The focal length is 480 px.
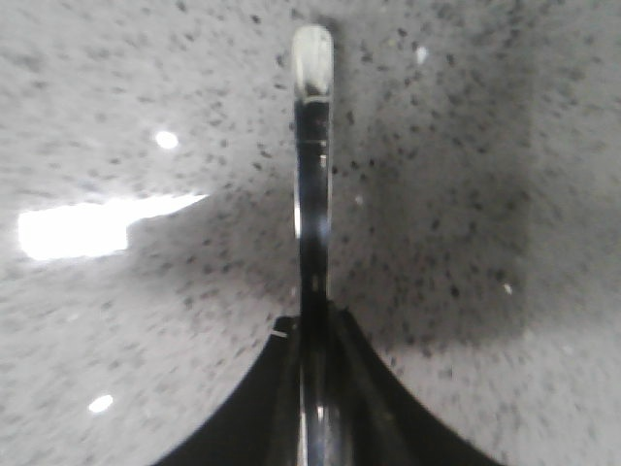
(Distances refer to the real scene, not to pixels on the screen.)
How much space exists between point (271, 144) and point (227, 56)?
0.073 ft

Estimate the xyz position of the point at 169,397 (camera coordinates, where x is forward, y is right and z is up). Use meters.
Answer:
(0.141, -0.040, -0.051)

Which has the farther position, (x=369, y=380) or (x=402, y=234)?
(x=402, y=234)

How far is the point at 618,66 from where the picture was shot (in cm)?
11.4

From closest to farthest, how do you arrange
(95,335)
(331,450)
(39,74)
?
1. (331,450)
2. (39,74)
3. (95,335)

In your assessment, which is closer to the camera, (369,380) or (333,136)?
(369,380)

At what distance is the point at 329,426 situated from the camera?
8.6 centimetres

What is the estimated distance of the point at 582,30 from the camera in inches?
4.38

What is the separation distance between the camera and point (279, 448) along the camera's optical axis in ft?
0.22

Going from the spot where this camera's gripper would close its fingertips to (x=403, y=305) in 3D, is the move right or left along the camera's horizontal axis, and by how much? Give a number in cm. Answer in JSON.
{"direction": "right", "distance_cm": 2.4}

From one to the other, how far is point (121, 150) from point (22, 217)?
0.03 meters

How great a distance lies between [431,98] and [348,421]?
0.256 ft

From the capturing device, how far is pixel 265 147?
118mm

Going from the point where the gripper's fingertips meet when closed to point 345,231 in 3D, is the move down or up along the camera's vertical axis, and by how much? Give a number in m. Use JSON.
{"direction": "up", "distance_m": 0.029}

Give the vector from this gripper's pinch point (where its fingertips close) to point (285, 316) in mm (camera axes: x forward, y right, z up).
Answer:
(17, -9, 6)

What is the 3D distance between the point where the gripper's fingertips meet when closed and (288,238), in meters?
0.03

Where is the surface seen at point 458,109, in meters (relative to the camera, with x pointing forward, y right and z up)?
(0.117, 0.037, 0.027)

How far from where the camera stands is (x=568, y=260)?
130 millimetres

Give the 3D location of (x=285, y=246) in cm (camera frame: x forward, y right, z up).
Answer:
(12.7, -0.6, -0.6)

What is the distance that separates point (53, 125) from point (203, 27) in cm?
4.3

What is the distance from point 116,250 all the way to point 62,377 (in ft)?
0.14

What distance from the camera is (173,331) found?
134mm

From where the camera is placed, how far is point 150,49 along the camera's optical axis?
111 mm

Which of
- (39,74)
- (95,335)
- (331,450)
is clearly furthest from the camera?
(95,335)

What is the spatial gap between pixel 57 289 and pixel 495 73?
12.5 cm

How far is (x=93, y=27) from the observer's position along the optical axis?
0.11 metres
